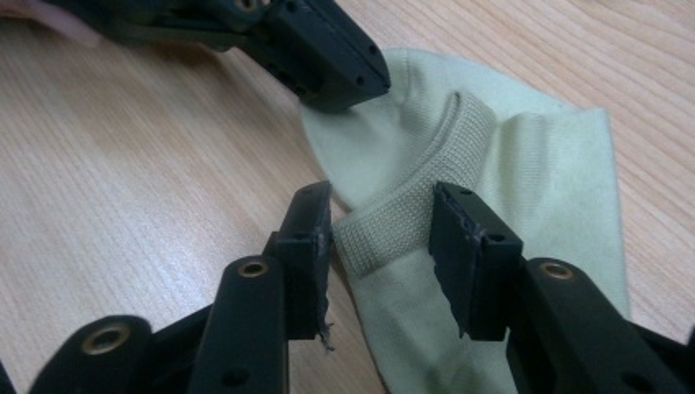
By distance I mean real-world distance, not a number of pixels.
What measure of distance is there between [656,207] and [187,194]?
156mm

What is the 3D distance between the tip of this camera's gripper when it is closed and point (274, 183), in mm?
36

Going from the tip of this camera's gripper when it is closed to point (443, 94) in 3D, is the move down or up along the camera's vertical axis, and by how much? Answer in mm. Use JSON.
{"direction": "up", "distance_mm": 35}

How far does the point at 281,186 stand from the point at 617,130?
121 mm

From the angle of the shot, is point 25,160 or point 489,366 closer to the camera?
point 489,366

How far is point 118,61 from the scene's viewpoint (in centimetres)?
13.9

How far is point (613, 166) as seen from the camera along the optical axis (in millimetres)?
100

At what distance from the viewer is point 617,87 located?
0.438 ft

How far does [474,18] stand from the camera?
0.477ft

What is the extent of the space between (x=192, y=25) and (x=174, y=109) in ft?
0.176

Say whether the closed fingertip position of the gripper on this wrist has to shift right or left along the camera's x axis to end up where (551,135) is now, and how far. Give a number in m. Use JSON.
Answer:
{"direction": "right", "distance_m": 0.048}

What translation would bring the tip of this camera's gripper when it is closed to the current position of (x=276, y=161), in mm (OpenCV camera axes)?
(-33, -19, 11)

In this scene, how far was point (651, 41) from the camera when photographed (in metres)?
0.141

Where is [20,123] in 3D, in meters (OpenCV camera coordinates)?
(-0.118, -0.026, 0.128)

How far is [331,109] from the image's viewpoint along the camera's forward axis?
10.5cm

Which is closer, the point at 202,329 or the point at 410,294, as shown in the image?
the point at 202,329

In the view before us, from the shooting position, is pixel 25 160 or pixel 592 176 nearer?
pixel 592 176

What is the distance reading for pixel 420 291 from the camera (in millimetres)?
90

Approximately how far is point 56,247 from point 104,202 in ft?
0.062

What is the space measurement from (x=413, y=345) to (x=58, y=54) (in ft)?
0.551

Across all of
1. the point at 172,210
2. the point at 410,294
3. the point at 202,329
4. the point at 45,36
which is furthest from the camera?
the point at 45,36

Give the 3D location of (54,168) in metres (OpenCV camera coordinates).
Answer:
(-0.101, -0.010, 0.122)

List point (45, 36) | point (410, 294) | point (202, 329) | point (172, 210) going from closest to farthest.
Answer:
point (202, 329)
point (410, 294)
point (172, 210)
point (45, 36)

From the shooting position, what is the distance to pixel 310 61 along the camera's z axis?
99 millimetres

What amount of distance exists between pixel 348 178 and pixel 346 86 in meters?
0.026

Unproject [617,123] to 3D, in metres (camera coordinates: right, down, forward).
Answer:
(0.098, -0.026, 0.128)

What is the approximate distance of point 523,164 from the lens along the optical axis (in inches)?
3.76
